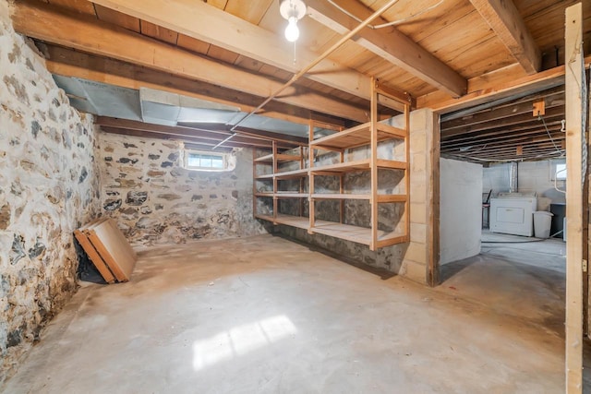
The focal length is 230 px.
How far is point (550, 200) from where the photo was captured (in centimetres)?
609

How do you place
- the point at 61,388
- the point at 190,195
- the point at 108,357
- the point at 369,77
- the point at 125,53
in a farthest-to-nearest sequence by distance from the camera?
the point at 190,195 > the point at 369,77 > the point at 125,53 > the point at 108,357 > the point at 61,388

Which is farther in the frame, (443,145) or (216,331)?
(443,145)

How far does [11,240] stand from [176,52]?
167 cm

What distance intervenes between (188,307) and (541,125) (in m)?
5.15

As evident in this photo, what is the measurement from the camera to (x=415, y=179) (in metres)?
2.58

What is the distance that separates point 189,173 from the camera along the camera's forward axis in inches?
178

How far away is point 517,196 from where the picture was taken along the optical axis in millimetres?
6152

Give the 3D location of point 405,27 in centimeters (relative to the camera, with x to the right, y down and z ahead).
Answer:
(73, -113, 153)

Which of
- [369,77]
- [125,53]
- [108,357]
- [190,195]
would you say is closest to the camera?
[108,357]

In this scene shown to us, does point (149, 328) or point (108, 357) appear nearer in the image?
point (108, 357)

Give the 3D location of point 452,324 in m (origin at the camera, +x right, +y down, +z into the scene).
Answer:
(1.18, 0.96, 1.74)

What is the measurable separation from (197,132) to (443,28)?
11.7 feet

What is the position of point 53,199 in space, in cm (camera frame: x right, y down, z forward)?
(-206, 2, 196)

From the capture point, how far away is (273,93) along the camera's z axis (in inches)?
88.6

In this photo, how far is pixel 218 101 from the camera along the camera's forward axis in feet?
8.11

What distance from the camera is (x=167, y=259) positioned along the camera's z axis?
3.39 meters

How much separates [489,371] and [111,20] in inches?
126

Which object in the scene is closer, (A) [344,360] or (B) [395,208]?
(A) [344,360]

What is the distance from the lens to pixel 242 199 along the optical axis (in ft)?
16.7

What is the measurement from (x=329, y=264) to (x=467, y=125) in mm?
2828

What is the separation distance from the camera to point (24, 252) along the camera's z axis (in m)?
1.52

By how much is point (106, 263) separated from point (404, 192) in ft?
11.1
